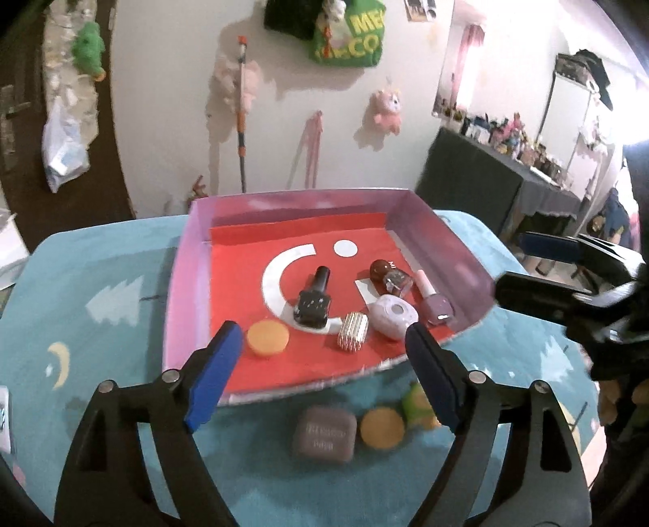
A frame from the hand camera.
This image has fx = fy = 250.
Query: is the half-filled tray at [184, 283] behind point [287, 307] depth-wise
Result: No.
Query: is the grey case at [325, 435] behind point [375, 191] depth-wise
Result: No.
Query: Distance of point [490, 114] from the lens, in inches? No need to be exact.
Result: 49 in.
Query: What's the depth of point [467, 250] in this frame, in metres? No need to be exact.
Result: 0.27 m.
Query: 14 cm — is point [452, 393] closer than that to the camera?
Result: Yes.
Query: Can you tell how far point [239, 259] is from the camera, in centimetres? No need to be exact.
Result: 30 cm.
